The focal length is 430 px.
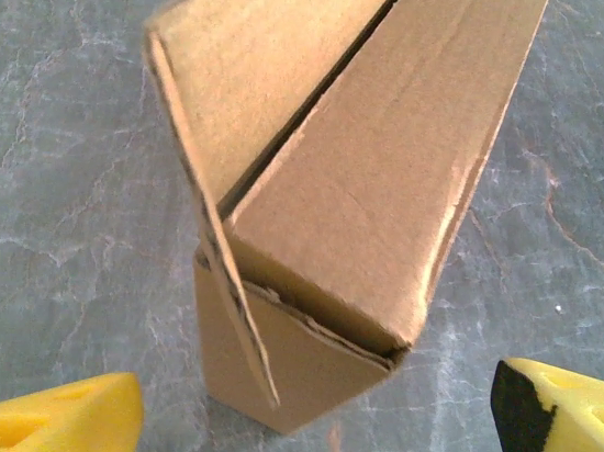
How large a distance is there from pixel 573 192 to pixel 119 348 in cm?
30.3

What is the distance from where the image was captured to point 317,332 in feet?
0.263

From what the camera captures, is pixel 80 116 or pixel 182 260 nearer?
pixel 182 260

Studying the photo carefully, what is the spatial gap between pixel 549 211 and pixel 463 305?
0.342 feet

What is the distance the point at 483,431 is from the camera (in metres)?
0.207

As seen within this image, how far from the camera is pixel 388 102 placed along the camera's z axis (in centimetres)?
9.6

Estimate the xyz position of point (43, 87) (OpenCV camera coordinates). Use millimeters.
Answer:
(-153, -82, 256)

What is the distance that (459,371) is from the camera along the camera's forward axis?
8.65 inches

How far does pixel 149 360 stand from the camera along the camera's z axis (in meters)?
0.195

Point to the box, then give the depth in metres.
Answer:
(381,167), 0.086 metres

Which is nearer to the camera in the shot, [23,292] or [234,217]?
[234,217]

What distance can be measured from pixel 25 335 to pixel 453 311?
209mm

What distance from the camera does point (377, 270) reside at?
0.075m

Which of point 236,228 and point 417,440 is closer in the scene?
point 236,228

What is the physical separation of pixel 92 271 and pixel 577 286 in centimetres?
27.4

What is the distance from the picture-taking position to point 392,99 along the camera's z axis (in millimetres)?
97

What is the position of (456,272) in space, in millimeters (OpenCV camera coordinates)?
(89, 27, 248)

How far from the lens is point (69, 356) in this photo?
189 millimetres
